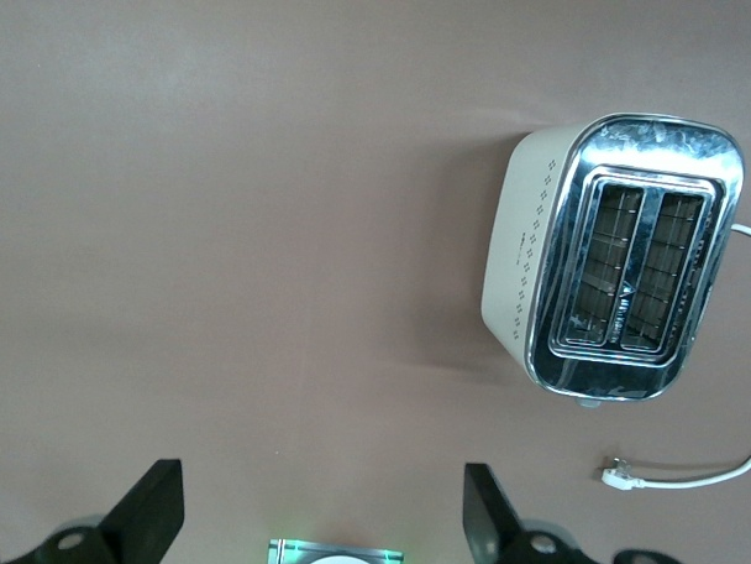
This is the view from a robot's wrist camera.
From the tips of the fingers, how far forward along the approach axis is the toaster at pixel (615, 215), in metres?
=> 0.273m
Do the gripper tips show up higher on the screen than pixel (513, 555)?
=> yes
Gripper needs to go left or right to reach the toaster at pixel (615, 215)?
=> right
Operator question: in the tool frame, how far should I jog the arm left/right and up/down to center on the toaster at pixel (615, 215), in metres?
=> 0.244m right / 0.103m up
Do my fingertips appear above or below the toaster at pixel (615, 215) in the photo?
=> below
